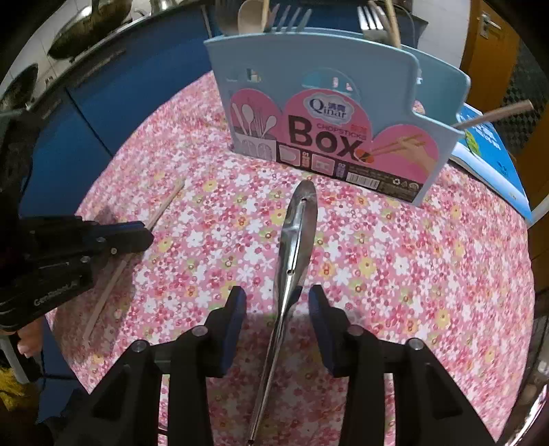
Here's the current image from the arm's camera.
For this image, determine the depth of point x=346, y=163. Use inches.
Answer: I'd estimate 5.6 inches.
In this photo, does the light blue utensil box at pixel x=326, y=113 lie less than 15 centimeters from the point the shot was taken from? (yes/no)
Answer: Yes.
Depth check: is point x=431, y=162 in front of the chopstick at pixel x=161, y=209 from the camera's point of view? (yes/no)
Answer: Yes.
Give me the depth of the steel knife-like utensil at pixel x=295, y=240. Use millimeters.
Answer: I'd say 134 millimeters.
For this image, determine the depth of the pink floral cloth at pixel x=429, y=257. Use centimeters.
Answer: Somewhere near 12.2 centimeters.
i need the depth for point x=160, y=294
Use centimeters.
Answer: Depth: 13.2 centimeters.
